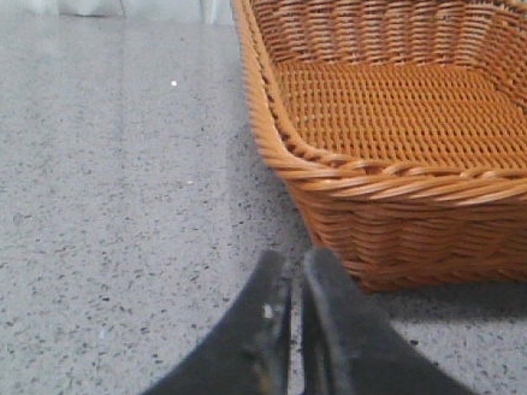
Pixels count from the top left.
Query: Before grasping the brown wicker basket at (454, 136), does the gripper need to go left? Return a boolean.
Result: False
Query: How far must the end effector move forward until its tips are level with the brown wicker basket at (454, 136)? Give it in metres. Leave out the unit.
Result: 0.252
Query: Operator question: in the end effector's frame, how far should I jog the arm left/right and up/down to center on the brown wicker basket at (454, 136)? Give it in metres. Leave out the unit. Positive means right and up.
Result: [0.103, -0.049]
